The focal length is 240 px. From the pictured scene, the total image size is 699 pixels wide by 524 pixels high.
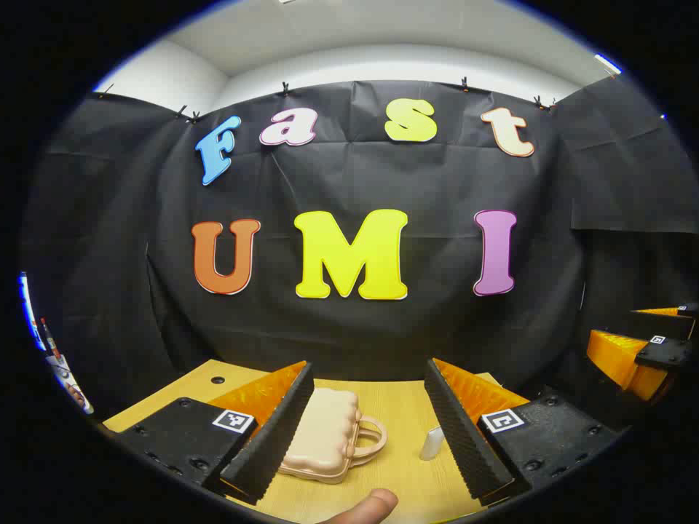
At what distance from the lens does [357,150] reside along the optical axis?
2.077 feet

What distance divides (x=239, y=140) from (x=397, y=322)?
895 mm

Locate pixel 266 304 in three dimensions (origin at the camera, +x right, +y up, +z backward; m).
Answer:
(-0.259, -0.147, -0.673)

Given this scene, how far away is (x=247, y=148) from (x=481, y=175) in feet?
2.61

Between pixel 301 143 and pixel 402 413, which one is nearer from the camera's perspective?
pixel 402 413

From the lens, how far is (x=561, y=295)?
0.53 metres

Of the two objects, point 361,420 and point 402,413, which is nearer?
point 361,420

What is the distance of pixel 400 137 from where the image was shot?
612 mm

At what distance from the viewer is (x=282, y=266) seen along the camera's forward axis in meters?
0.67

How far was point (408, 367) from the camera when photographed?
62.7 cm

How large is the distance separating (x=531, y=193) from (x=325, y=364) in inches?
36.69

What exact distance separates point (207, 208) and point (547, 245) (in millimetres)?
1189

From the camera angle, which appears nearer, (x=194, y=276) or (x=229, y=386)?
(x=229, y=386)

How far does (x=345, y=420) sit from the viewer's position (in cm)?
31.9

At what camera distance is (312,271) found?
2.123ft

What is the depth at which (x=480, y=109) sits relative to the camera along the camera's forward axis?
577 mm

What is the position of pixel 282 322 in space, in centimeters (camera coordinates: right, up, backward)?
(-21.1, -21.0, -66.8)

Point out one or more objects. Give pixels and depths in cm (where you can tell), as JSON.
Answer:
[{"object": "small white tube", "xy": [432, 442]}, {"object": "suitcase", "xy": [322, 437]}, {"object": "pale wooden worktop", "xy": [407, 407], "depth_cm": 49.5}]
